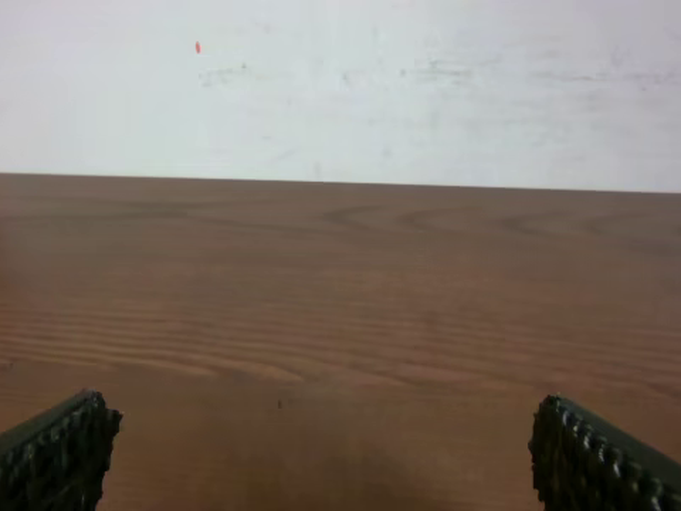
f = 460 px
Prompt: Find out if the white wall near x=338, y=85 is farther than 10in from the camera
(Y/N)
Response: Y

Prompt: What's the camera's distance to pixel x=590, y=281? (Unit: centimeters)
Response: 42.8

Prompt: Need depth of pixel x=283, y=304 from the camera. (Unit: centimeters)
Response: 38.8

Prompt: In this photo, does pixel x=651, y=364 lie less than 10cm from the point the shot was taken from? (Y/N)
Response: N

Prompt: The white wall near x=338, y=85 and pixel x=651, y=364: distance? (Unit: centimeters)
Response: 41.9

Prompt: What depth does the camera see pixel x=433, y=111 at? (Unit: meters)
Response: 0.558

